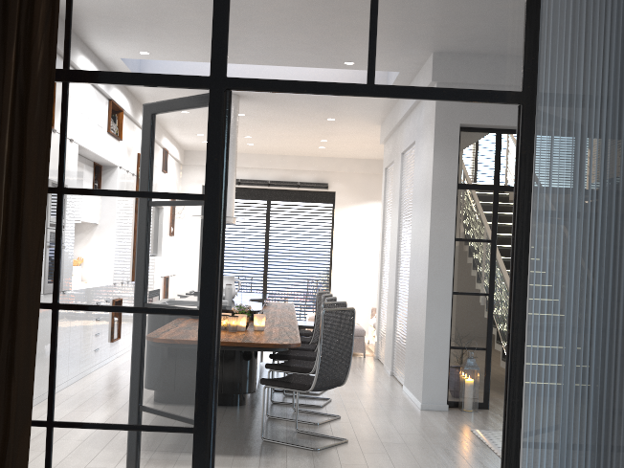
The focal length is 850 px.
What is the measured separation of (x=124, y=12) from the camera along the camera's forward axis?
149 inches

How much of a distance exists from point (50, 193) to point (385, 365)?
7635 mm

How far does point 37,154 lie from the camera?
3.39 metres

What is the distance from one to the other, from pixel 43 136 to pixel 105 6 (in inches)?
29.4

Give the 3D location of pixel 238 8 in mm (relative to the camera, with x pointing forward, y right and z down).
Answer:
(3801, -326, -1003)

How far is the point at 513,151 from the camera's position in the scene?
324 inches

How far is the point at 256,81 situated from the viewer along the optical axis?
3783mm

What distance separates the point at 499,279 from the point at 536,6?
638 centimetres

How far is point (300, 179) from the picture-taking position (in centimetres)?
1636

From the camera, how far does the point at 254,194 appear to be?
648 inches

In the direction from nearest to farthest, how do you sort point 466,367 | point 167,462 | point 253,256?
point 167,462, point 466,367, point 253,256

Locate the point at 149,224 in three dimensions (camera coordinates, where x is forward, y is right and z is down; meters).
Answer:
(3.76, -0.72, -0.04)

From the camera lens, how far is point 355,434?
6626mm

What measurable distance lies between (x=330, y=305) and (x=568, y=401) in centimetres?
370

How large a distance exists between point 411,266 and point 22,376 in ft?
20.2

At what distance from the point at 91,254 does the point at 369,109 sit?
7743mm

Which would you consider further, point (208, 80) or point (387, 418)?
point (387, 418)

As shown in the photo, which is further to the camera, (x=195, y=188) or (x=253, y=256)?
(x=253, y=256)

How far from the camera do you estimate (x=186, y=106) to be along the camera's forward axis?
149 inches

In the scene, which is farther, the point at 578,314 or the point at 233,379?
the point at 233,379

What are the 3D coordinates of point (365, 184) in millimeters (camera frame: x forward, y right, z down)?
(16394, 1020, -954)

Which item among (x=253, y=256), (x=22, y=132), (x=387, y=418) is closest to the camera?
(x=22, y=132)

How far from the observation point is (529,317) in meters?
3.54
